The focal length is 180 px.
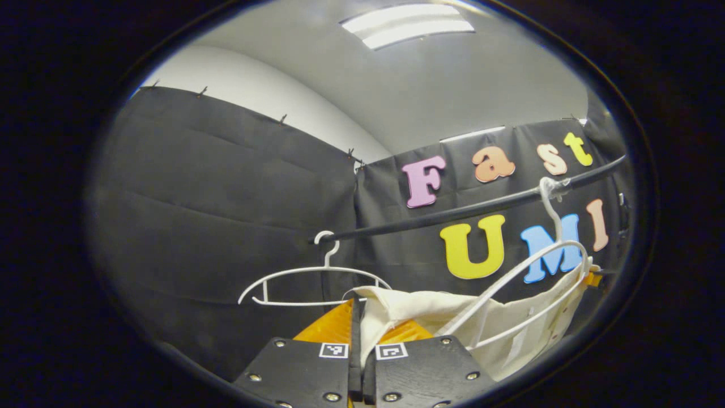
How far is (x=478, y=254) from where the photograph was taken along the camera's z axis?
0.660m

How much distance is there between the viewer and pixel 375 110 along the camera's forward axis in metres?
2.154

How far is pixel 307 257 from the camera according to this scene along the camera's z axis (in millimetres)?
833

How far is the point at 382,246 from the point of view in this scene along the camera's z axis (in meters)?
1.004

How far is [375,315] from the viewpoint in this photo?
0.103m

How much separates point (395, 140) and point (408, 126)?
39.1cm

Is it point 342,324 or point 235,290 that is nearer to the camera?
point 342,324

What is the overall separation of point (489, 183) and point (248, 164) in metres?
1.255

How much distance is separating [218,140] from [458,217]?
105.3 centimetres

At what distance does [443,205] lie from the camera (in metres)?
0.907

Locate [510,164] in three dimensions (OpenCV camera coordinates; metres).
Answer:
(0.810, -0.259, 0.716)

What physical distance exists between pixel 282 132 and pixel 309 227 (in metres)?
0.737

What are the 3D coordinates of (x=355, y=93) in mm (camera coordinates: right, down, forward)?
(-84, -1637, 1888)

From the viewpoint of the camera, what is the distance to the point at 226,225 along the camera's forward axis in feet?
1.969

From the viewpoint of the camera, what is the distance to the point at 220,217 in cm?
58.6

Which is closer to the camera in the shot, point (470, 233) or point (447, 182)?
point (470, 233)

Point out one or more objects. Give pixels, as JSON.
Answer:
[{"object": "cream garment", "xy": [448, 312]}]

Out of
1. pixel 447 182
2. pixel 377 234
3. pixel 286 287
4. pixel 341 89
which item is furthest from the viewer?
pixel 341 89
